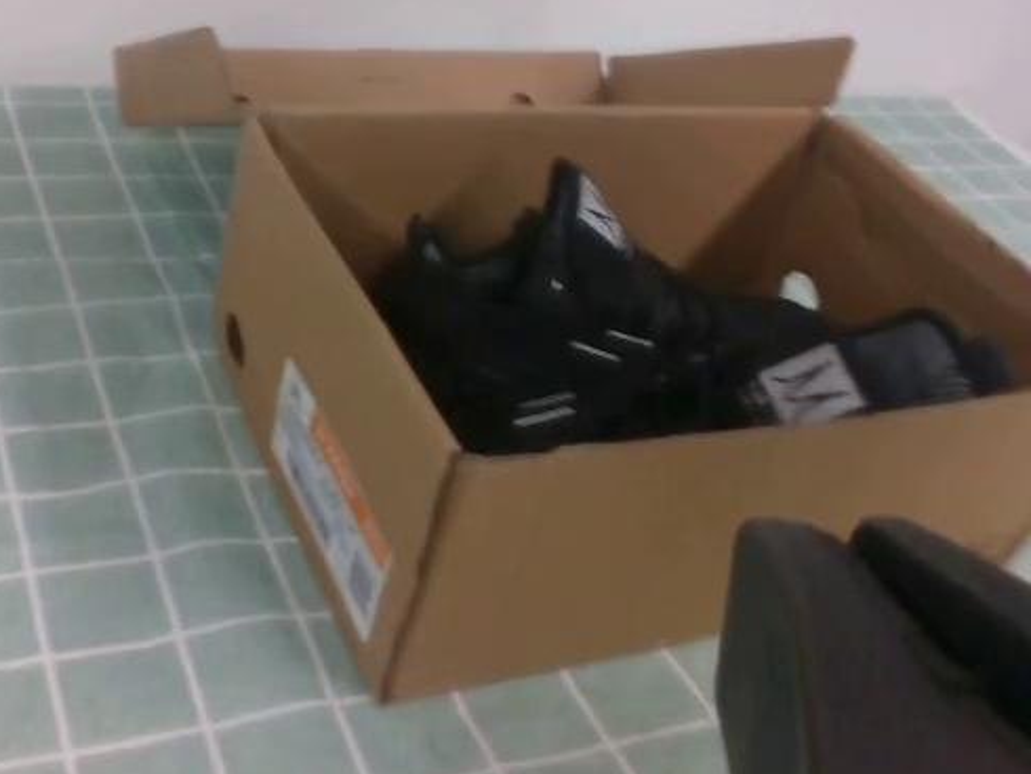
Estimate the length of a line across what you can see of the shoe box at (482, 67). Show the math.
Physical size: about 36.0 cm
Endpoints: (116, 78), (848, 57)
Size in the image = sqrt((848 - 116)^2 + (78 - 57)^2) = 732 px
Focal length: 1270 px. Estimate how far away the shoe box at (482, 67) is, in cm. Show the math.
Distance from the camera = focal length * physical size / size in the image = 1270 * 36.0 / 732 = 62.5 cm
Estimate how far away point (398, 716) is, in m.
0.444
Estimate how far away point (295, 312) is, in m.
0.473
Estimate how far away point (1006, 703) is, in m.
0.085
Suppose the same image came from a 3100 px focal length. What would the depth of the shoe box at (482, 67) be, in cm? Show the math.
Distance from the camera = focal length * physical size / size in the image = 3100 * 36.0 / 732 = 152.5 cm
